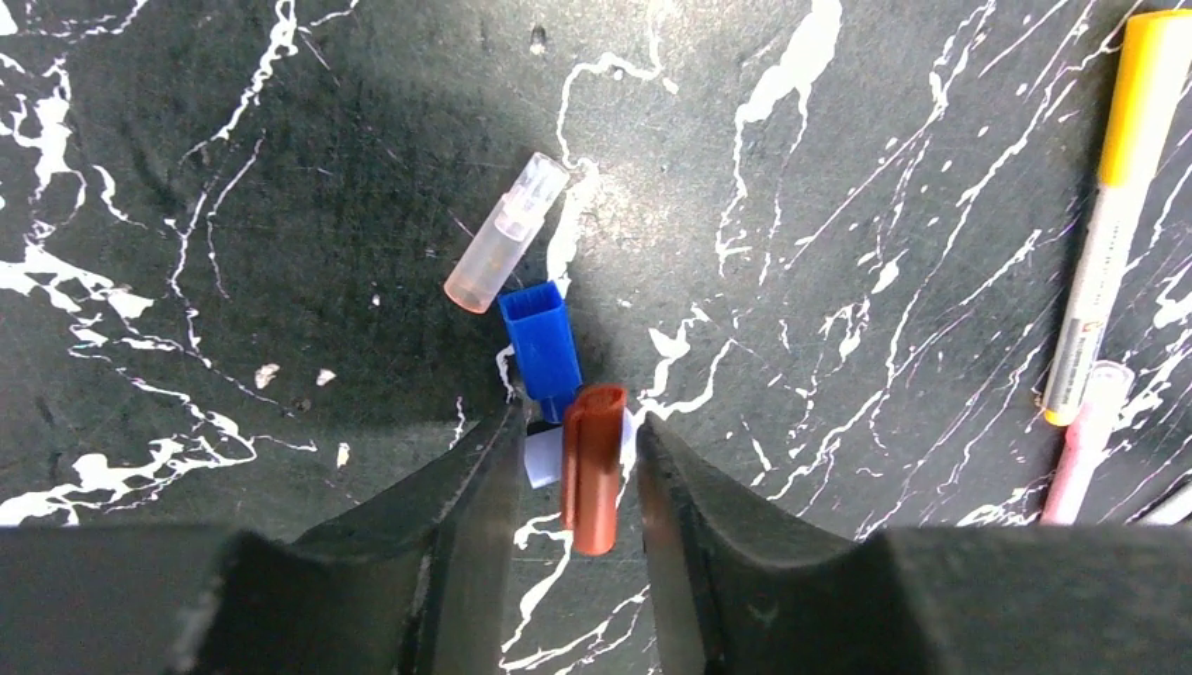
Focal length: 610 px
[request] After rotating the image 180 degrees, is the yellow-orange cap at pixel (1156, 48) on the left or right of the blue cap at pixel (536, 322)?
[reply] Left.
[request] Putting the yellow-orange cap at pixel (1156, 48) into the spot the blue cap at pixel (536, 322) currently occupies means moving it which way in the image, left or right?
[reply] Left.
